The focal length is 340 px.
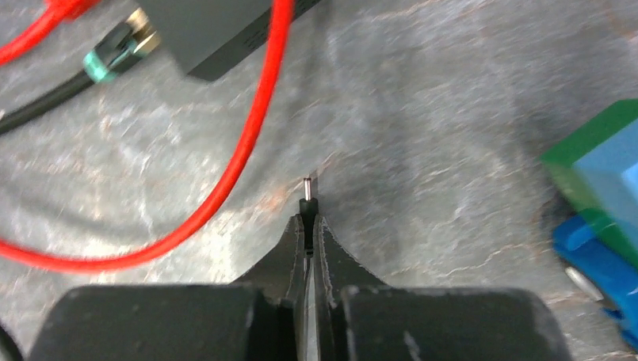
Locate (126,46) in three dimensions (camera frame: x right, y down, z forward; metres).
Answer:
(-0.075, -0.052, 0.132)

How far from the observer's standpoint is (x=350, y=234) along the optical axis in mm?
153

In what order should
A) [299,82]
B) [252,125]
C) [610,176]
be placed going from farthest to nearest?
[299,82] → [252,125] → [610,176]

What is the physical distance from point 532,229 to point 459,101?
0.063 meters

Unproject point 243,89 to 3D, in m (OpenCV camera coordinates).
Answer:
(-0.032, -0.039, 0.147)

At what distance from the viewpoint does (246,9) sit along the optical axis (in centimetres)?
11.8

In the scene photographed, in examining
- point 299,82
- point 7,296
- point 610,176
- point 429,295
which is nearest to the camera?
point 429,295

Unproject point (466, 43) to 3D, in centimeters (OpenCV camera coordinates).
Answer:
(5.9, -5.5, 13.7)

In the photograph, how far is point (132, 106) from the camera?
15.2cm

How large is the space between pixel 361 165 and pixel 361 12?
0.203 ft

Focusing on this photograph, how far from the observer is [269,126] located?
0.149 metres

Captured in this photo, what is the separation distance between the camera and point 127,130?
0.506ft

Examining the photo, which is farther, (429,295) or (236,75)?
(236,75)

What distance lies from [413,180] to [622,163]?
7.0 cm

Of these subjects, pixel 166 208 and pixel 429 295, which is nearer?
pixel 429 295

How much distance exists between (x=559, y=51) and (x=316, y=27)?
9.6cm

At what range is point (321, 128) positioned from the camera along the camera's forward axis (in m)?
0.147

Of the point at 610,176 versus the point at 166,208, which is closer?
the point at 610,176

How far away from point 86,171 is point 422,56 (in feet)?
0.525

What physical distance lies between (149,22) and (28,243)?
131 millimetres

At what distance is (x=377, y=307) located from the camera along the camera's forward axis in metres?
0.033

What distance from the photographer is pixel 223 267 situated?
161 millimetres

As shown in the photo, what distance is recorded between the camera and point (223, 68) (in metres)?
0.139
